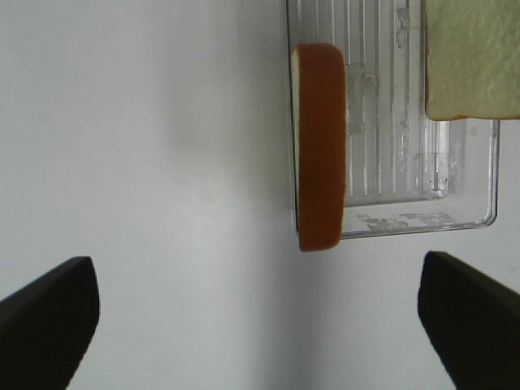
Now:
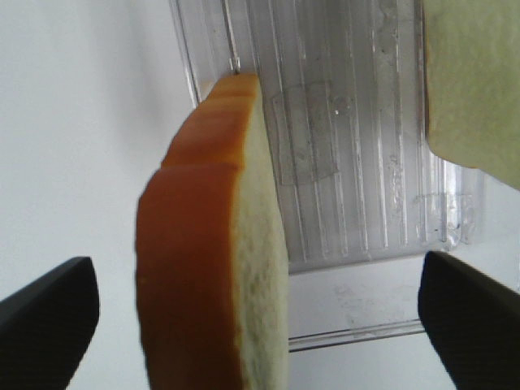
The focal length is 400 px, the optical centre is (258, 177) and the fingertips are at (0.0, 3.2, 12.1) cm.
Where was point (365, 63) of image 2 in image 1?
[386, 54]
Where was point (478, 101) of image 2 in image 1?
[461, 68]
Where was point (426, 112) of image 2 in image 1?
[426, 91]
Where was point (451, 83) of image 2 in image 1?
[443, 63]
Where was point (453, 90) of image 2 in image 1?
[445, 67]
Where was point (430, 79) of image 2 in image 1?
[429, 66]
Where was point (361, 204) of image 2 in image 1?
[378, 156]
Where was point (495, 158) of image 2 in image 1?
[470, 102]
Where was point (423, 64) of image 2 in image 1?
[425, 58]
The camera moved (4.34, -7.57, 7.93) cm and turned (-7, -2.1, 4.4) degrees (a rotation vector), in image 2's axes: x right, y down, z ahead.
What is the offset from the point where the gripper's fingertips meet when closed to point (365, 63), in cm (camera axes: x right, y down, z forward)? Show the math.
In image 1: (386, 54)
Lens distortion: small
Corrected for the turn = (386, 54) rotated by (7, 2.1, -4.4) degrees = (397, -15)
Disparity in y = -15 - 63 = -78 px
Pixels from centre = -15 - 177 = -192 px
Depth = (focal length * move down - pixels from centre * move ahead) / disparity = (400 * (-7.57) - (-192) * 7.93) / (-78) = (-3028 - (-1522.56)) / (-78) = -1505.44 / (-78) = 19.3 cm
Right of the camera = (x - centre x) * depth / focal length = (365 - 258) * 19.3 / 400 = 5.2 cm
Down from the camera = (y - centre y) * depth / focal length = (63 - 177) * 19.3 / 400 = -5.5 cm
From the fingertips = (right, down, depth) - fingertips = (5.2, -5.5, 19.3) - (0.0, 3.2, 12.1) = (5.2, -8.7, 7.2) cm
Between the fingers? no
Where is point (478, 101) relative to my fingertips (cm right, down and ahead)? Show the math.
In image 1: (461, 68)
Lens distortion: small
Corrected for the turn = (461, 68) rotated by (7, 2.1, -4.4) degrees = (478, -7)
Disparity in y = -7 - 101 = -108 px
Pixels from centre = -7 - 177 = -184 px
Depth = (focal length * move down - pixels from centre * move ahead) / disparity = (400 * (-7.57) - (-184) * 7.93) / (-108) = (-3028 - (-1459.12)) / (-108) = -1568.88 / (-108) = 14.5 cm
Right of the camera = (x - centre x) * depth / focal length = (478 - 258) * 14.5 / 400 = 8.0 cm
Down from the camera = (y - centre y) * depth / focal length = (101 - 177) * 14.5 / 400 = -2.8 cm
From the fingertips = (right, down, depth) - fingertips = (8.0, -2.8, 14.5) - (0.0, 3.2, 12.1) = (8.0, -6.0, 2.4) cm
Between the fingers? no
